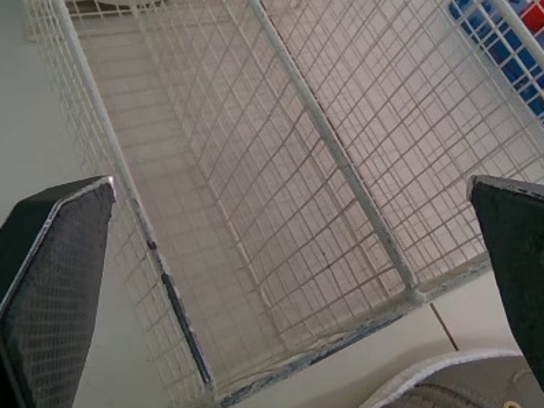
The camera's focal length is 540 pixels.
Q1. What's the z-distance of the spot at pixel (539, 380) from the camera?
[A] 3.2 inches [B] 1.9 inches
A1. A

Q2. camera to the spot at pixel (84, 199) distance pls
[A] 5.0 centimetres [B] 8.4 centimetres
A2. B

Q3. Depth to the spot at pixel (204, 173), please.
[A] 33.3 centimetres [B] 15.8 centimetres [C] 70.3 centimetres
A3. A

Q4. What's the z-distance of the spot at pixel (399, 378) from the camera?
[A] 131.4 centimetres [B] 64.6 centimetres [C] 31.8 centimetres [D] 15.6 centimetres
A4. C

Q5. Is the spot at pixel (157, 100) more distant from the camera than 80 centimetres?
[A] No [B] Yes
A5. A

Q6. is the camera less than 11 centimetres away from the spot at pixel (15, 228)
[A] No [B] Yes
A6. B

